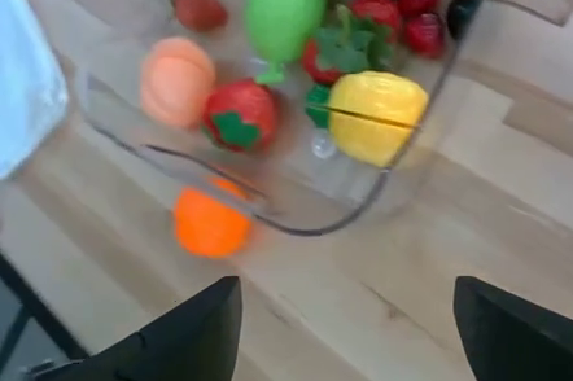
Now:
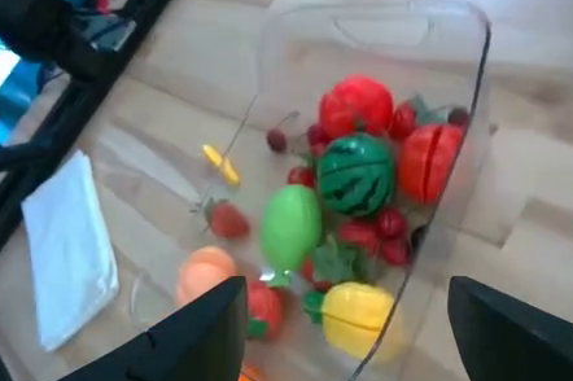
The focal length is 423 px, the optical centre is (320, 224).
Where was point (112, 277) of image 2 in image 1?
[59, 90]
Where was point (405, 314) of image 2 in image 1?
[430, 115]
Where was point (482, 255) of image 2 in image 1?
[537, 37]
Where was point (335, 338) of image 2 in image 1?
[346, 143]
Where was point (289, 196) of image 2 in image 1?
out of view
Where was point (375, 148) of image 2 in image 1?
out of view
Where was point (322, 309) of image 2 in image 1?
[329, 104]
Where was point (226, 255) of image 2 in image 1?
[199, 51]
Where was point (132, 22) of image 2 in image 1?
out of view
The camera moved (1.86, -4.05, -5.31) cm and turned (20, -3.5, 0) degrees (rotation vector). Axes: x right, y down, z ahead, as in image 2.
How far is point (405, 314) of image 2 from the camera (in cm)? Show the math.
In image 1: (430, 115)
Lens distortion: small
Corrected for the turn = (430, 115) rotated by (-20, 3.5, 0) degrees = (455, 265)
Disparity in x = 455 − 405 = 50 px
Pixels from centre = 455 − 320 = 135 px
Depth = (focal length × move right − pixels from centre × move ahead) / disparity = (423 × 1.86 − 135 × (-5.31)) / 50 = (786.78 − (-716.85)) / 50 = 1503.63 / 50 = 30.1 cm
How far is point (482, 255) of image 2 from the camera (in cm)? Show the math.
In image 1: (537, 37)
Lens distortion: small
Corrected for the turn = (537, 37) rotated by (-20, 3.5, 0) degrees = (550, 192)
Disparity in x = 550 − 482 = 68 px
Pixels from centre = 550 − 320 = 230 px
Depth = (focal length × move right − pixels from centre × move ahead) / disparity = (423 × 1.86 − 230 × (-5.31)) / 68 = (786.78 − (-1221.3)) / 68 = 2008.08 / 68 = 29.5 cm
